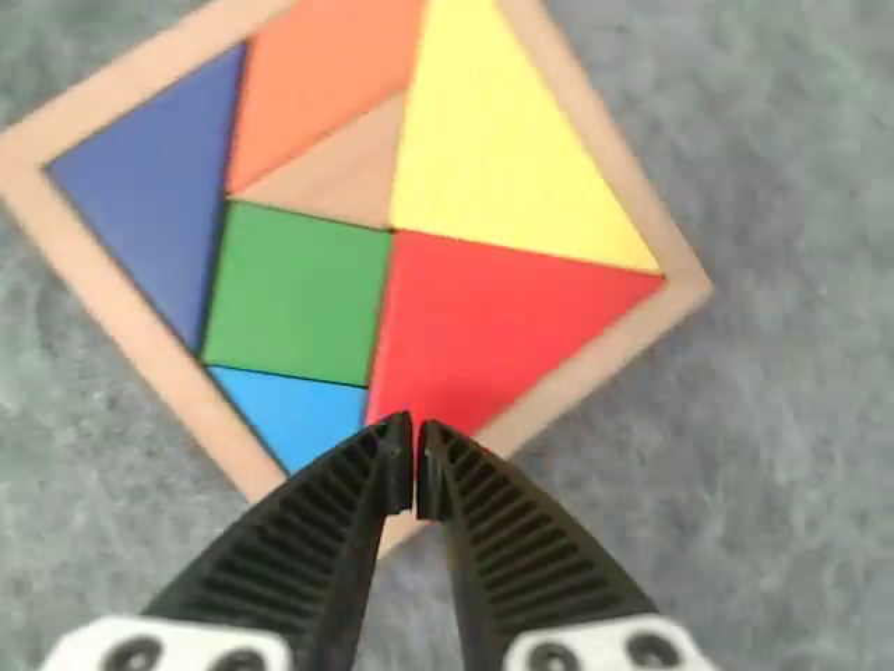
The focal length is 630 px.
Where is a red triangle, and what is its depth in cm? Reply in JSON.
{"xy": [479, 318], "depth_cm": 15.1}
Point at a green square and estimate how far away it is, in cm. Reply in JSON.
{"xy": [299, 283], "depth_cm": 14.3}
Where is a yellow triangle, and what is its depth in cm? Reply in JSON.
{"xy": [495, 167], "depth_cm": 15.1}
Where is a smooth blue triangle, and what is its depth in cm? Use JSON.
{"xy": [144, 181], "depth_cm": 13.8}
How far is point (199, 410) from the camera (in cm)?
14.1
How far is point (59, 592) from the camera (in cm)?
14.4
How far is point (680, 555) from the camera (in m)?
0.175
